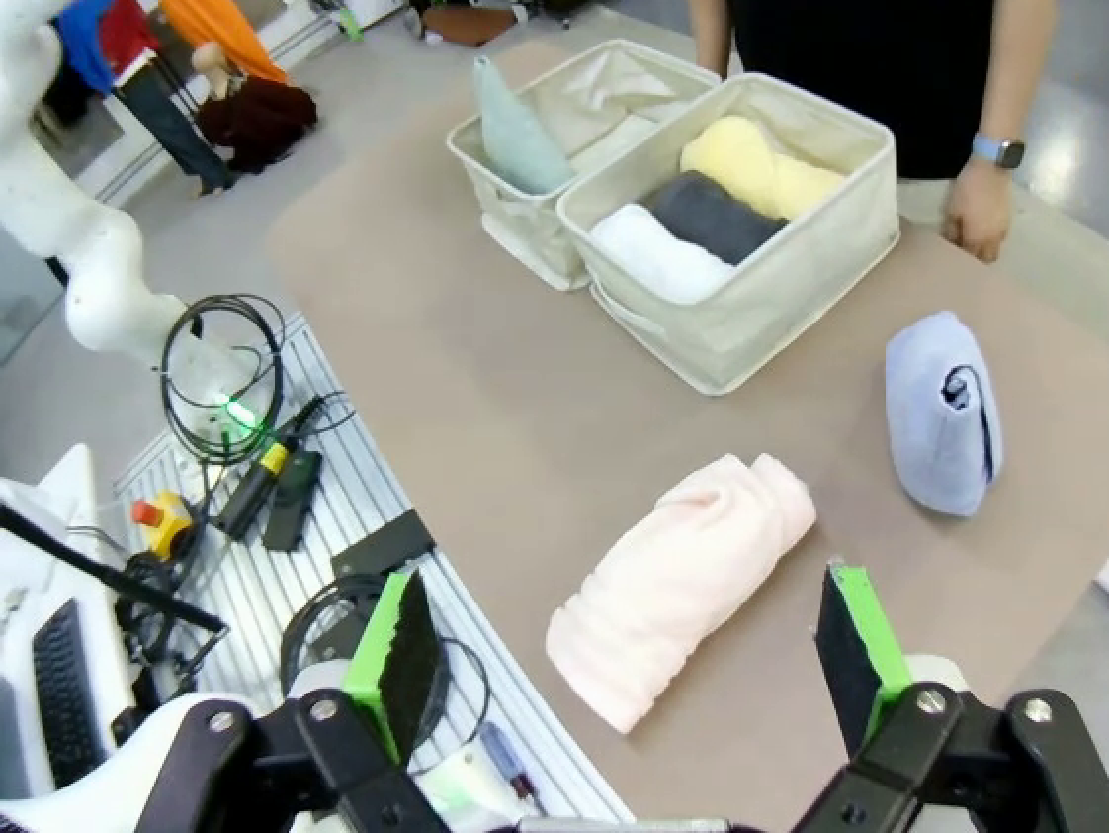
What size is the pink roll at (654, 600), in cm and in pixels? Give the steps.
Actual size ≈ 23.7 cm
Opposite edges: (575, 690), (779, 462)
Apparent size = √((779 − 575)² + (690 − 462)²) = 306 px
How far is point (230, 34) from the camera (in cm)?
288.8
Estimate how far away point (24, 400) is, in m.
2.741
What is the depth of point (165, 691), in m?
0.795
